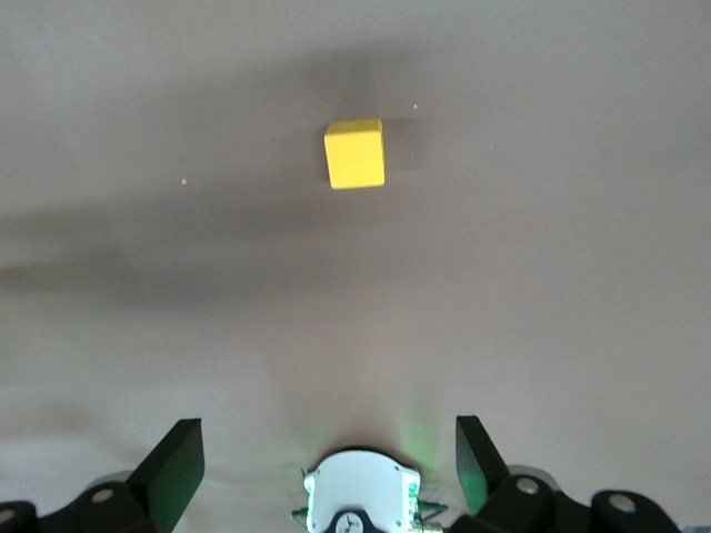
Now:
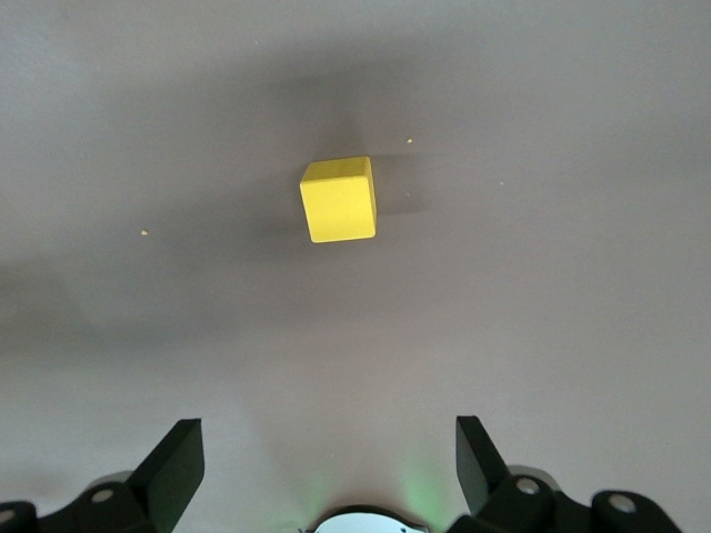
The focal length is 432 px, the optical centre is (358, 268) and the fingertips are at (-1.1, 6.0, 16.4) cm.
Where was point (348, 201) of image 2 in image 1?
[363, 151]
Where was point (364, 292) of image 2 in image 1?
[373, 238]
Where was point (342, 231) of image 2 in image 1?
[357, 178]
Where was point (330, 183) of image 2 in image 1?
[349, 136]
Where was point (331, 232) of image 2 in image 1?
[348, 179]
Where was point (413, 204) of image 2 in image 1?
[417, 160]
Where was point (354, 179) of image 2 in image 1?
[369, 133]
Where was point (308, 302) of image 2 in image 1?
[323, 247]
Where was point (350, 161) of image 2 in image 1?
[365, 121]
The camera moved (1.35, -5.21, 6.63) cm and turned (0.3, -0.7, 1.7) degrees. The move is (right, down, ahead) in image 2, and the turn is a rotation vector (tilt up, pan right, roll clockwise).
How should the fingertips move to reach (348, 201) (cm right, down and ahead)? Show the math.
In image 1: (363, 151)
Lens distortion: small
Without the rotation = (363, 151) rotated by (-0.3, 0.7, -1.7) degrees = (365, 153)
Disparity in y = 153 - 201 = -48 px
Pixels from centre = 153 - 268 = -115 px
Depth = (focal length * move down - pixels from centre * move ahead) / disparity = (432 * (-5.21) - (-115) * 6.63) / (-48) = (-2250.72 - (-762.45)) / (-48) = -1488.27 / (-48) = 31.0 cm
Right of the camera = (x - centre x) * depth / focal length = (348 - 358) * 31.0 / 432 = -0.7 cm
Down from the camera = (y - centre y) * depth / focal length = (201 - 268) * 31.0 / 432 = -4.8 cm
From the fingertips = (right, down, depth) - fingertips = (-0.7, -4.8, 31.0) - (-1.1, 6.0, 16.4) = (0.4, -10.8, 14.6) cm
Would closing now pinch that exact spot? no
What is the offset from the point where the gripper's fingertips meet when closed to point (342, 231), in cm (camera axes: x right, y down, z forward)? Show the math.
In image 1: (357, 178)
Lens distortion: small
Without the rotation = (357, 178) rotated by (-0.3, 0.7, -1.7) degrees = (360, 180)
Disparity in y = 180 - 231 = -51 px
Pixels from centre = 180 - 268 = -88 px
Depth = (focal length * move down - pixels from centre * move ahead) / disparity = (432 * (-5.21) - (-88) * 6.63) / (-51) = (-2250.72 - (-583.44)) / (-51) = -1667.28 / (-51) = 32.7 cm
Right of the camera = (x - centre x) * depth / focal length = (342 - 358) * 32.7 / 432 = -1.2 cm
Down from the camera = (y - centre y) * depth / focal length = (231 - 268) * 32.7 / 432 = -2.8 cm
From the fingertips = (right, down, depth) - fingertips = (-1.2, -2.8, 32.7) - (-1.1, 6.0, 16.4) = (-0.1, -8.8, 16.3) cm
Would closing now pinch that exact spot? no
